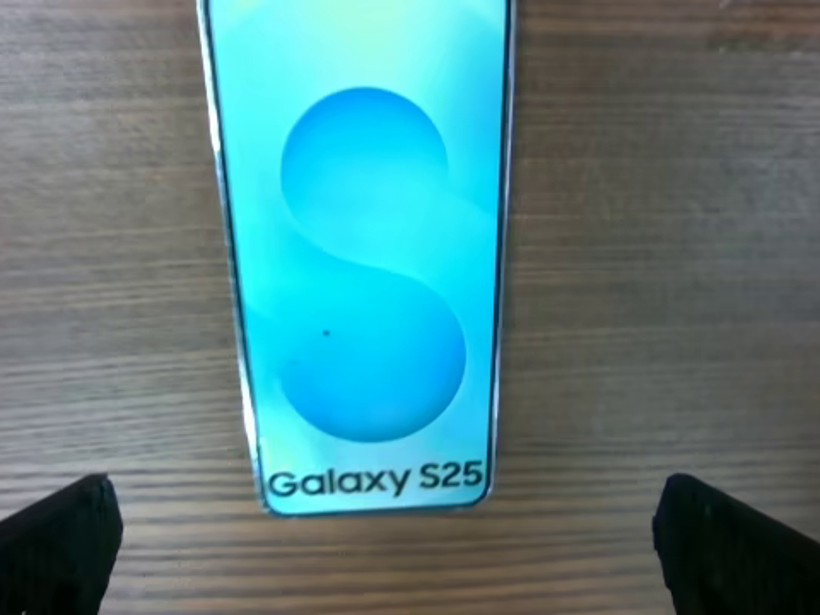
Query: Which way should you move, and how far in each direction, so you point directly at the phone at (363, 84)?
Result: 0.01 m to the left and 0.06 m up
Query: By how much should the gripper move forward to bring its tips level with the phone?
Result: 0.07 m
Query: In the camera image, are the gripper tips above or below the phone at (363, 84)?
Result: below
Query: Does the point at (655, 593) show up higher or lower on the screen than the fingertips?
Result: lower
